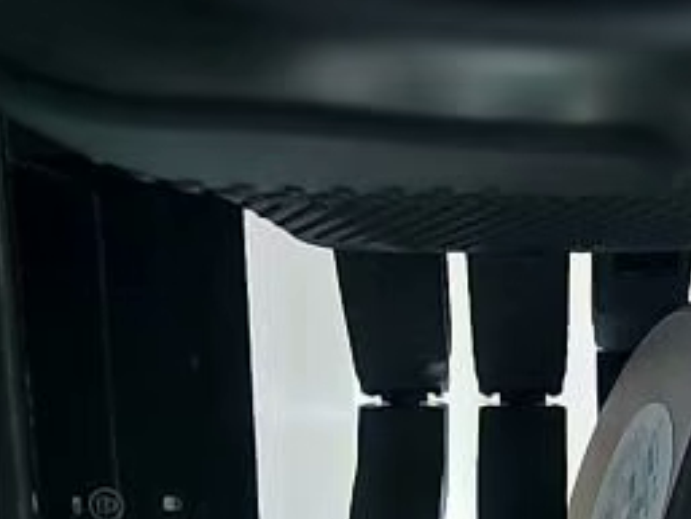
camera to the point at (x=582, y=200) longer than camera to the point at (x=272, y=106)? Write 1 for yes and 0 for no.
1
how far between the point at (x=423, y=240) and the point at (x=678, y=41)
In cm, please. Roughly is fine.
6
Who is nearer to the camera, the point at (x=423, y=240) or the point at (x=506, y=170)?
point at (x=506, y=170)
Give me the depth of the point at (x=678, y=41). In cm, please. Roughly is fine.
5
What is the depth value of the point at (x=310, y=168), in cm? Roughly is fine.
7
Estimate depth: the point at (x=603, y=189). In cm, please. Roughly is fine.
6
